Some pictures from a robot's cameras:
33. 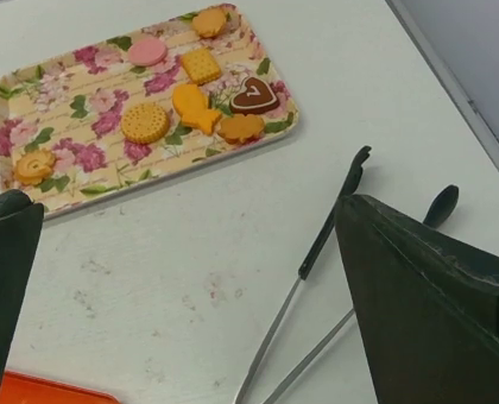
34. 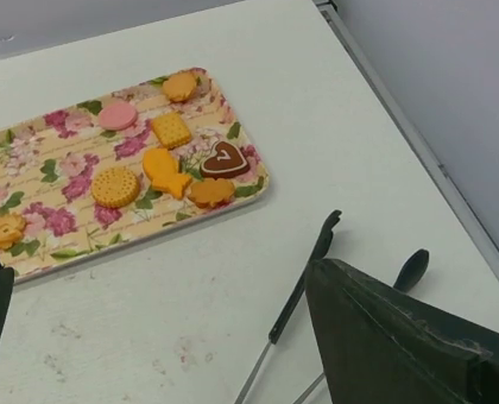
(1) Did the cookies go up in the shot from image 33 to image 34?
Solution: No
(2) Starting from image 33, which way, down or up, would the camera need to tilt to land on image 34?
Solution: Up
